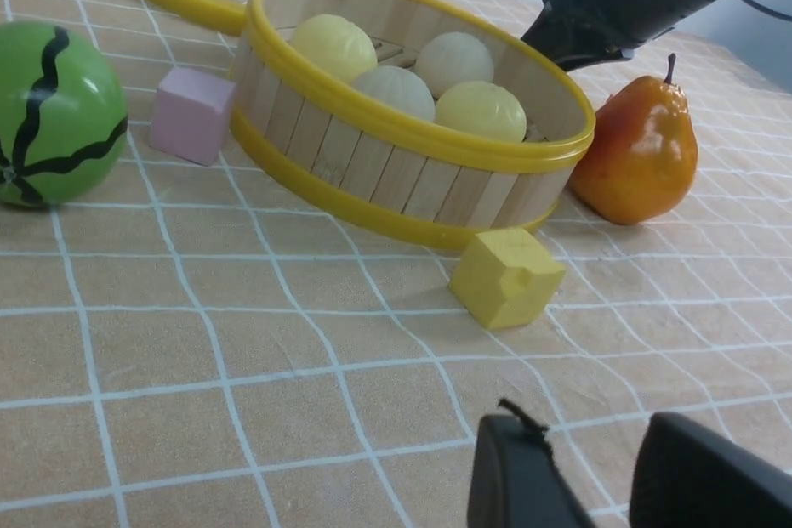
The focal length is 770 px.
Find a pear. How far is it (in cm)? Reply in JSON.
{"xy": [641, 133], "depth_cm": 46.9}
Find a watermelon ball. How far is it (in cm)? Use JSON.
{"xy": [29, 112], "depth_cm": 28.5}
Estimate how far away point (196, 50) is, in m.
0.51
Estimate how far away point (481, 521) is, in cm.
10.5
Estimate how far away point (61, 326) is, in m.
0.29
